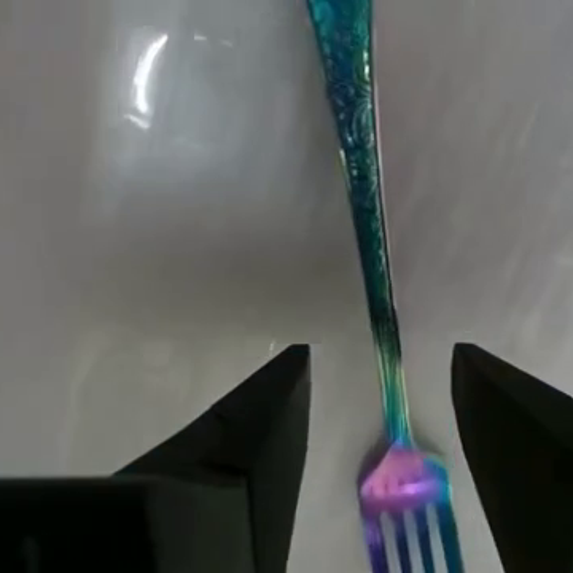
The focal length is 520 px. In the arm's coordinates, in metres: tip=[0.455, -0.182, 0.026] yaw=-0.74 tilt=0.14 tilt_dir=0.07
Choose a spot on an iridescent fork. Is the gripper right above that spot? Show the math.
Iridescent fork: pixel (363, 223)
Going straight down, the gripper lands at: (380, 338)
Error right in the image: about -0.005 m
Error up in the image: about 0.029 m
Image right, in the arm's axes = (cos(yaw), sin(yaw)) = (cos(-0.74), sin(-0.74)) = (0.738, -0.674)
Image up, in the arm's axes = (-sin(yaw), cos(yaw)) = (0.674, 0.738)
Move = error right * image right + error up * image up = -0.005 * (0.738, -0.674) + 0.029 * (0.674, 0.738) = (0.016, 0.025) m
Target = tip + move = (0.455, -0.182) + (0.016, 0.025) = (0.471, -0.157) m
Length of the move = sqrt(0.016^2 + 0.025^2) = 0.030 m
Lined up (within 0.02 m)? 0.030 >= 0.02, so no
